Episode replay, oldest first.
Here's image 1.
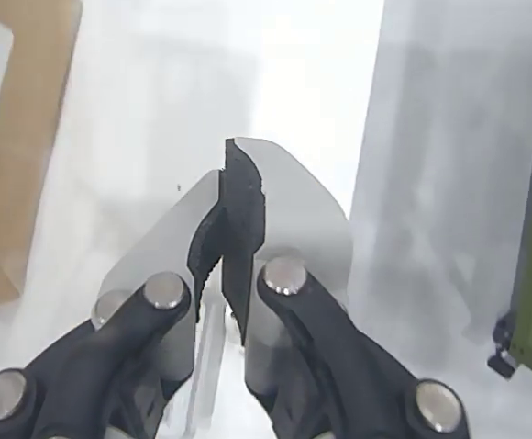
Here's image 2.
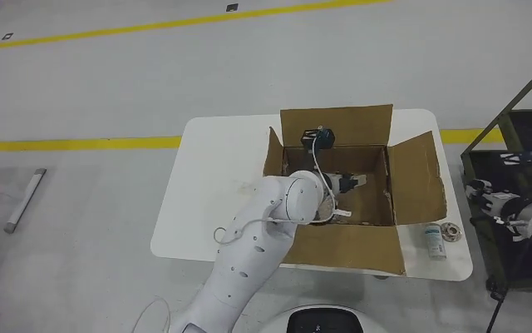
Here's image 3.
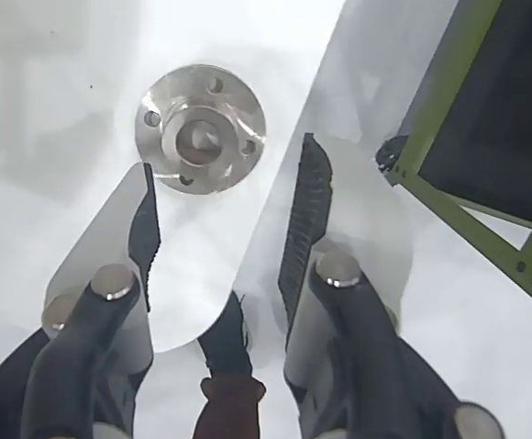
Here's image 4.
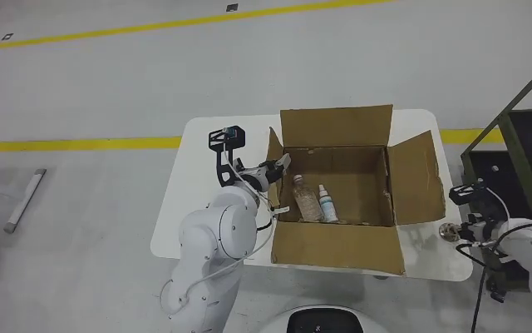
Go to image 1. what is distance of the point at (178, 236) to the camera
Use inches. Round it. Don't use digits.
four inches
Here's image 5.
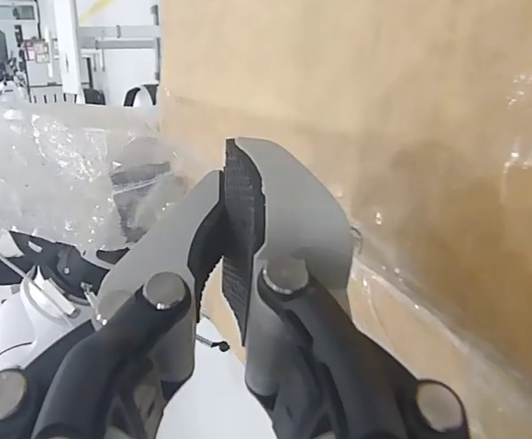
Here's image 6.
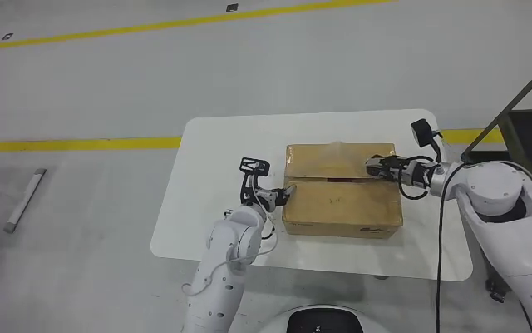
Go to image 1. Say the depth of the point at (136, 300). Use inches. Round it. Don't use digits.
three inches
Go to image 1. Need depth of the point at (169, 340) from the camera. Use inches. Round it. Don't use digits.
three inches
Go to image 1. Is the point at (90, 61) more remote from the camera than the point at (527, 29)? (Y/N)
N
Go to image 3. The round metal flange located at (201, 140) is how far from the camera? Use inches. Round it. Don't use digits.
seven inches
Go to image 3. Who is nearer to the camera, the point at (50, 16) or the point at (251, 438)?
the point at (50, 16)
